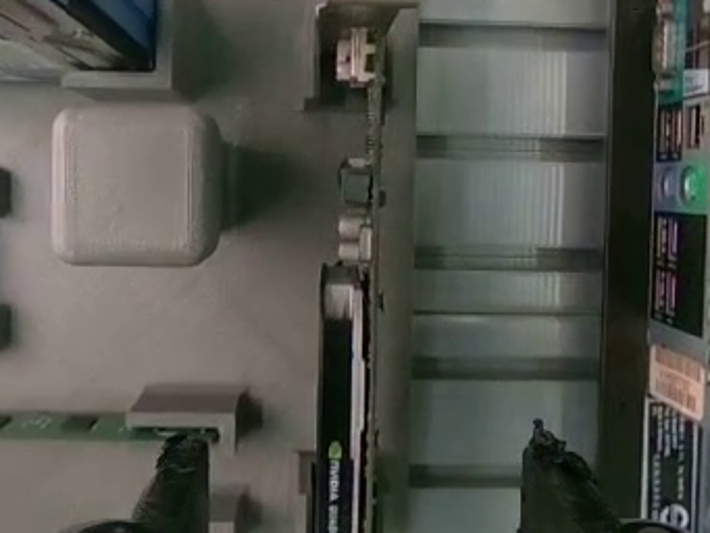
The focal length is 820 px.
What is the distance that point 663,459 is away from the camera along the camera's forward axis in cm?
28.8

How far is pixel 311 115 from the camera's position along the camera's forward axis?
0.28m

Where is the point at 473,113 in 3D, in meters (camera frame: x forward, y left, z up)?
(0.291, -0.042, 0.055)

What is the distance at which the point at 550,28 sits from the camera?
0.29m

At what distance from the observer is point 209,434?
0.888 ft

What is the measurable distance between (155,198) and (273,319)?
149 millimetres

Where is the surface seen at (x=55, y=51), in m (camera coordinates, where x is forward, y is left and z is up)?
(0.214, 0.080, 0.058)

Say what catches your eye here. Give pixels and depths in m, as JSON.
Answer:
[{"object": "gpu", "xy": [346, 429], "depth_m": 0.217}]

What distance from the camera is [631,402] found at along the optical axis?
0.29 m

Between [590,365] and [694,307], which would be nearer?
[694,307]

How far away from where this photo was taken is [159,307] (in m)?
0.29

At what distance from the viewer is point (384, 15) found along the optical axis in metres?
0.18

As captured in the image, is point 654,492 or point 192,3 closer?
point 192,3

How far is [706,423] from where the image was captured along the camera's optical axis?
0.24m

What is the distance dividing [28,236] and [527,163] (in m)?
0.18

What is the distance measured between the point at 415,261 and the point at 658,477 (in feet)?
0.37

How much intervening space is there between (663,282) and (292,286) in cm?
12.4
